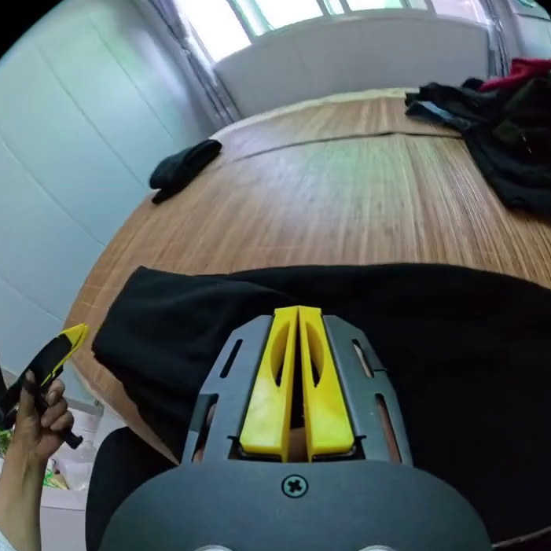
The range from the camera to the spot at (x=167, y=147) is 177.8 centimetres.
The spot at (x=438, y=154) has a depth from the camera of 39.4 centimetres.
In the depth comparison of the spot at (x=288, y=253) and the spot at (x=173, y=159), the closer one is the spot at (x=288, y=253).
The scene depth at the spot at (x=375, y=152) is 47.4 centimetres.
